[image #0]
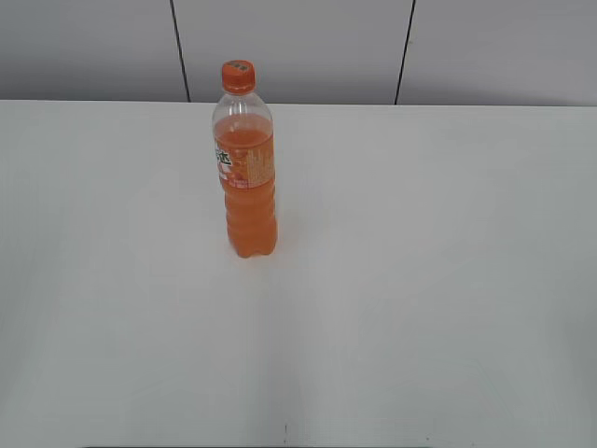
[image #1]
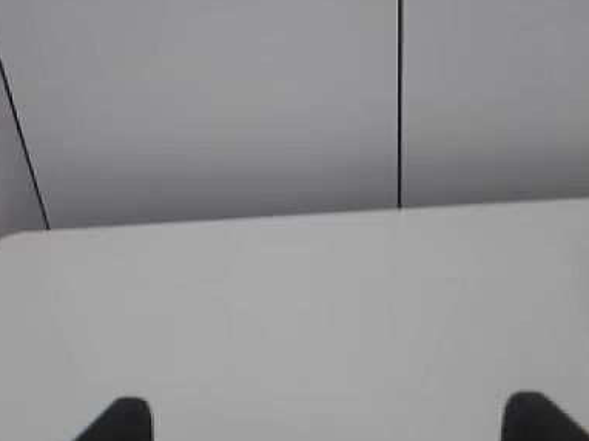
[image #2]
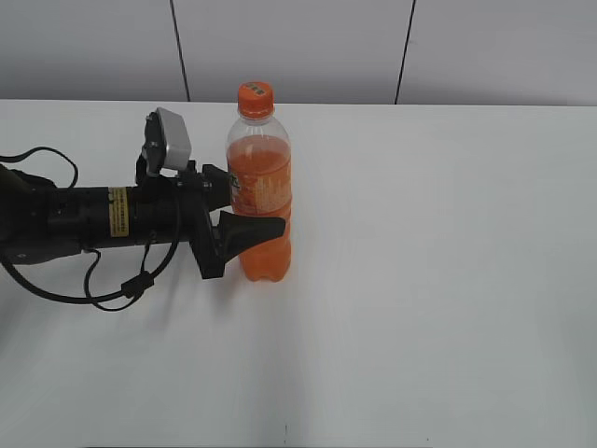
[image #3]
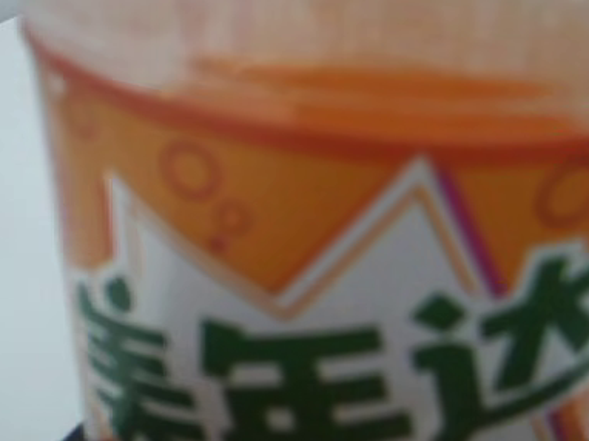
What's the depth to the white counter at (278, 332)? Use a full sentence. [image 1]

From where the picture was taken, the white counter at (278, 332) is about 60.7cm away.

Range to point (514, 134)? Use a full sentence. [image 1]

Point (514, 134) sits 78.4cm from the camera.

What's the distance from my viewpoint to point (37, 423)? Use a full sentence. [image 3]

Point (37, 423) appears at a camera distance of 21.3cm.

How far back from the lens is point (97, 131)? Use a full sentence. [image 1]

Point (97, 131) sits 80.9cm from the camera.

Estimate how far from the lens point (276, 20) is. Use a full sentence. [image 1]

Point (276, 20) is at a depth of 73.7cm.

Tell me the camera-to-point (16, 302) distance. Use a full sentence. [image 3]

From where the picture was taken, point (16, 302) is about 25.5cm away.

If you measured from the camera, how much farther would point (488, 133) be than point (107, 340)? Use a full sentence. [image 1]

From the viewpoint, point (488, 133) is farther than point (107, 340) by approximately 16.2cm.

